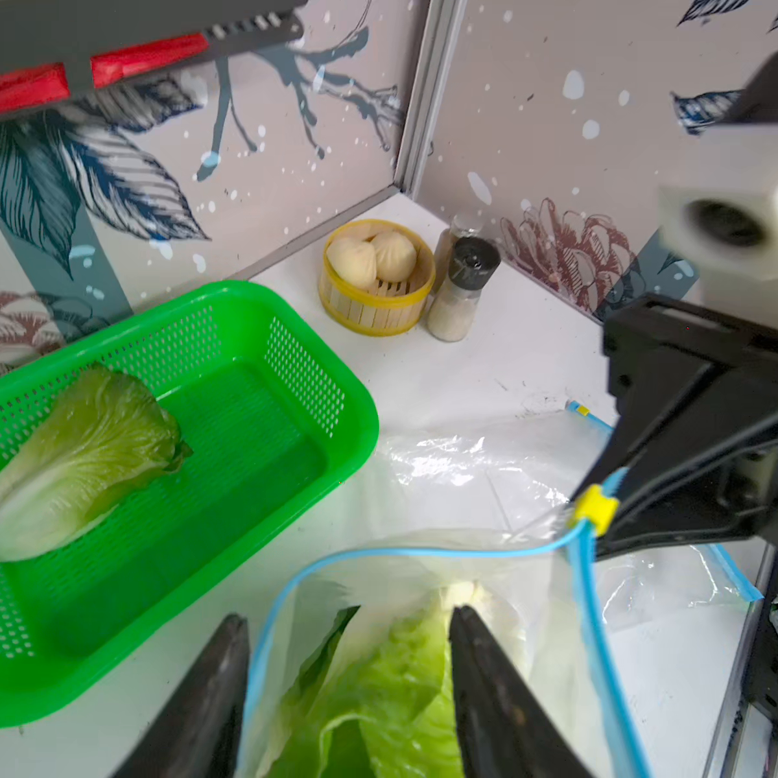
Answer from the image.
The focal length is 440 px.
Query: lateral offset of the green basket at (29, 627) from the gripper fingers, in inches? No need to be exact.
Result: left 10 inches
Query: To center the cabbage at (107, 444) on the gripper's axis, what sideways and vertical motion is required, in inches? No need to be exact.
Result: left 8 inches; down 5 inches
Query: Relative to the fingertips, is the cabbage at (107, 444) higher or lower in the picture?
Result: higher
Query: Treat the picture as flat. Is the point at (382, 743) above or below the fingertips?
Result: below
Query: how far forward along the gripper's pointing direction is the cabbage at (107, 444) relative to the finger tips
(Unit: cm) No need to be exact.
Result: about 26 centimeters
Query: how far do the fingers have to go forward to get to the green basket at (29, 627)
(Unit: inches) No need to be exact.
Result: about 7 inches
